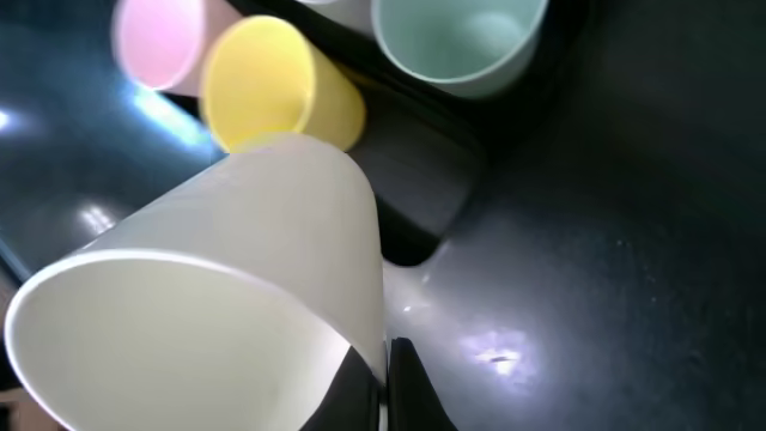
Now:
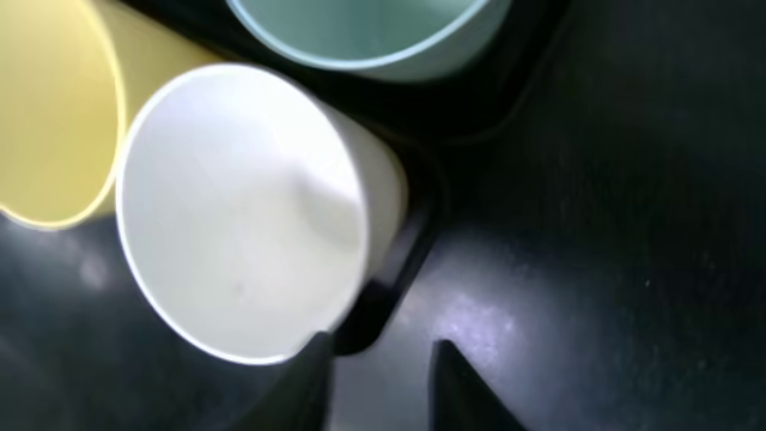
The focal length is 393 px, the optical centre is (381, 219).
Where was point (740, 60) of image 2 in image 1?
[678, 97]
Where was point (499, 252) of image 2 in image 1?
[516, 214]
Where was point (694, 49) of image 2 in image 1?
[650, 88]
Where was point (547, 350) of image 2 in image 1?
[544, 285]
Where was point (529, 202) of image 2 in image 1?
[538, 182]
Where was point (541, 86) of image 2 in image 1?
[551, 106]
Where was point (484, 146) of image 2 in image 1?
[510, 143]
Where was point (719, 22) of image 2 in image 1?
[666, 73]
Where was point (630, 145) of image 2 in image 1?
[607, 147]
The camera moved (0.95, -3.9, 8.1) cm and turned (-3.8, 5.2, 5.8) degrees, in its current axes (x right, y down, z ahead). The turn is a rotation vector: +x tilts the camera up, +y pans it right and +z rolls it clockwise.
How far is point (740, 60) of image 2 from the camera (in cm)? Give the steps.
Same point in image 1: (678, 97)
Lens distortion: small
Corrected for the turn = (678, 97) rotated by (3.8, -5.2, -5.8) degrees = (618, 49)
Disparity in x = 618 - 740 = -122 px
Pixels from centre = 618 - 381 = 237 px
Depth = (focal length * move right - pixels from centre * move ahead) / disparity = (393 * 0.95 - 237 * 8.1) / (-122) = (373.35 - 1919.7) / (-122) = -1546.35 / (-122) = 12.7 cm
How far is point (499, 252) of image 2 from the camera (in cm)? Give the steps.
Same point in image 1: (516, 214)
Lens distortion: small
Corrected for the turn = (516, 214) rotated by (3.8, -5.2, -5.8) degrees = (475, 177)
Disparity in y = 177 - 252 = -75 px
Pixels from centre = 177 - 219 = -42 px
Depth = (focal length * move down - pixels from centre * move ahead) / disparity = (393 * (-3.9) - (-42) * 8.1) / (-75) = (-1532.7 - (-340.2)) / (-75) = -1192.5 / (-75) = 15.9 cm
